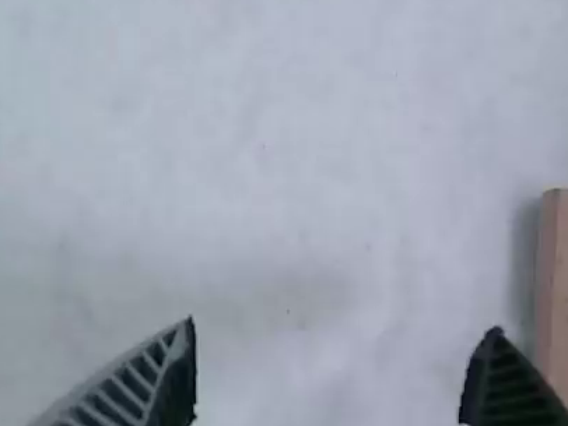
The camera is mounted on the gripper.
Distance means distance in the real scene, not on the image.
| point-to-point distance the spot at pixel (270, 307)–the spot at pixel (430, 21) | 83 millimetres |
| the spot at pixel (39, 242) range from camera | 159 millimetres |
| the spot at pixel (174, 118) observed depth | 162 millimetres |
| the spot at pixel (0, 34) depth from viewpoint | 164 millimetres |
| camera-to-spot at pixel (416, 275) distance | 161 millimetres |
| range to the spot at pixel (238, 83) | 163 millimetres |
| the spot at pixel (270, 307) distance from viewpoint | 159 millimetres |
